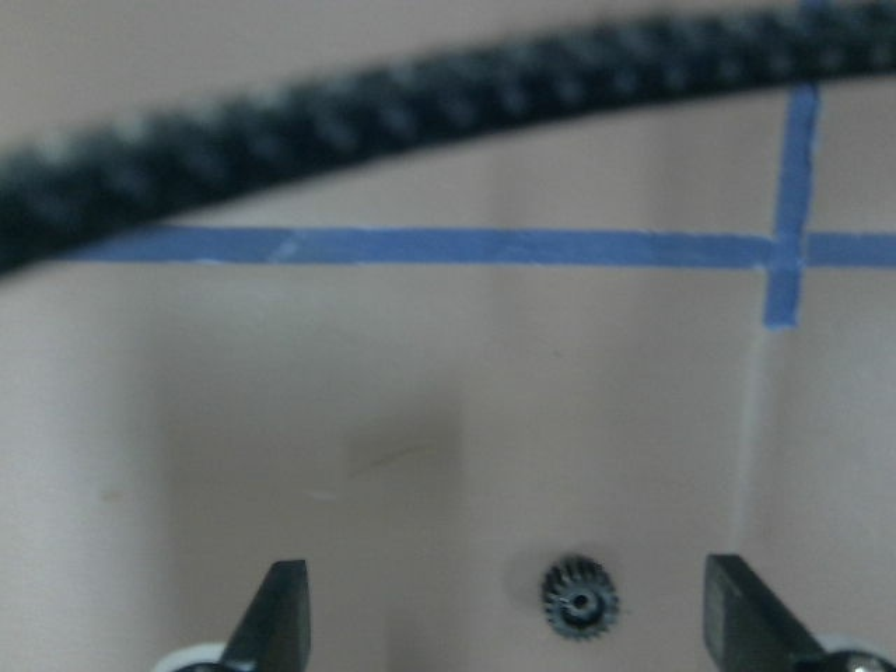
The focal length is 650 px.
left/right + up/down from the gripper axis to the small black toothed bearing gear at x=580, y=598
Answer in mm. right 26 millimetres / down 24 millimetres
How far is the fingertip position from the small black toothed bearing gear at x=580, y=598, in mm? 48 millimetres
